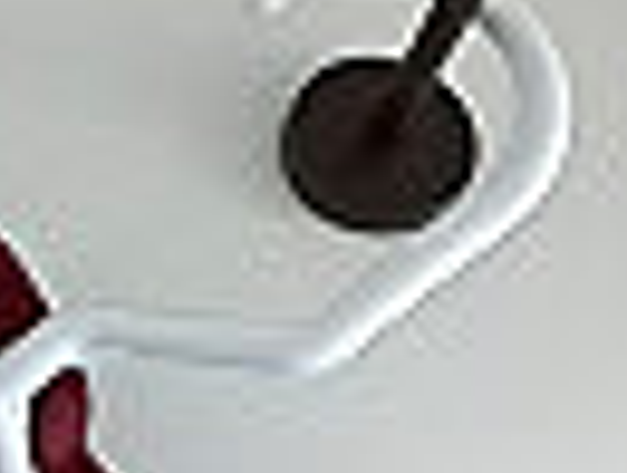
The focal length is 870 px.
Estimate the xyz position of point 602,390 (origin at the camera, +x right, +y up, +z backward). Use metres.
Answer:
(0.062, -0.035, -0.209)

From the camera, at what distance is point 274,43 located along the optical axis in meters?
0.23

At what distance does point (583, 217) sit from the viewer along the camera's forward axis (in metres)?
0.23

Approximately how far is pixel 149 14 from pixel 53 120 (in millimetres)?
39

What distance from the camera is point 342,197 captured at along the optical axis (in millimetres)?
207

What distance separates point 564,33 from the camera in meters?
0.25

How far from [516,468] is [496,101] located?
0.09 m

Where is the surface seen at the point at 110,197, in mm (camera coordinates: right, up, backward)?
(-47, 9, -198)

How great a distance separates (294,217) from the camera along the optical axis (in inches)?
8.15

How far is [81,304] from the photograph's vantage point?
18.7 cm

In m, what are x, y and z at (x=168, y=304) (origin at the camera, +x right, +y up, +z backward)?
(-0.032, -0.015, -0.191)

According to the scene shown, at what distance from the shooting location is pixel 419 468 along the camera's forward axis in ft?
0.63

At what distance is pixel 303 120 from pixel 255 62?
0.02 meters

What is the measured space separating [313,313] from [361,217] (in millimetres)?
25

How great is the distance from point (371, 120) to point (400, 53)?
31mm

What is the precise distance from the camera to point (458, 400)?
20.0cm

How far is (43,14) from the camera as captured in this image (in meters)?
0.21
